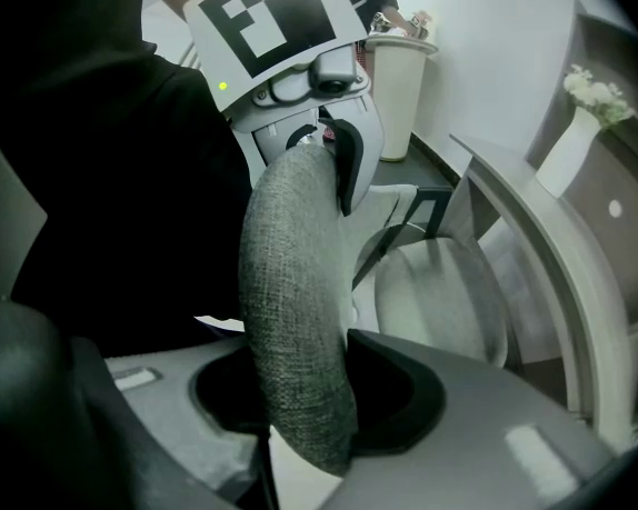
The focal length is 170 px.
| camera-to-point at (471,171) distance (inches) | 13.3 |
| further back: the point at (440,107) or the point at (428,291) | point at (440,107) |
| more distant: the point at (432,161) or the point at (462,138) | point at (432,161) |
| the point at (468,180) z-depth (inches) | 14.6 |
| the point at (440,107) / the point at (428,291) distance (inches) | 51.8 |
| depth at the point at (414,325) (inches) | 12.5 |
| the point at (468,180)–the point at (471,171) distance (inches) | 1.5 |
